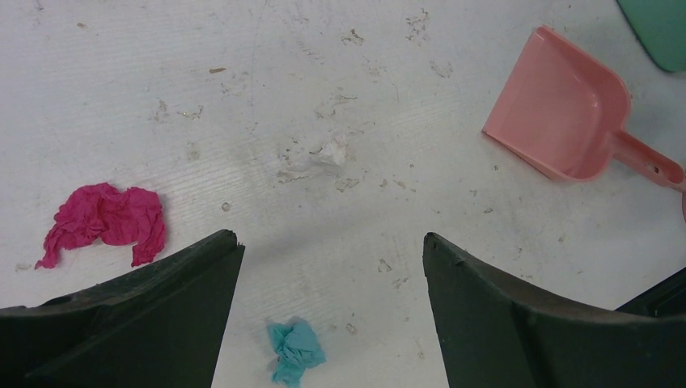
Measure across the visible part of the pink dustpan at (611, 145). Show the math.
Actual size ≈ 20.1 cm
Opposite edges: (510, 75), (671, 187)
Size in pixels = √((671 - 510)² + (187 - 75)²) = 196 px
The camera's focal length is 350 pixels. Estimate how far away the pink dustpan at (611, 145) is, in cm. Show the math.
Distance from the camera = focal length × actual size / size in pixels = 350 × 20.1 / 196 = 35.9 cm
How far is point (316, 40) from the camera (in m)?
0.306
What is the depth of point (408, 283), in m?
0.313
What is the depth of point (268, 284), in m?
0.279
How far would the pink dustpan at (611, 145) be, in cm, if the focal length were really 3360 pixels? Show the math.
Distance from the camera = focal length × actual size / size in pixels = 3360 × 20.1 / 196 = 344.6 cm
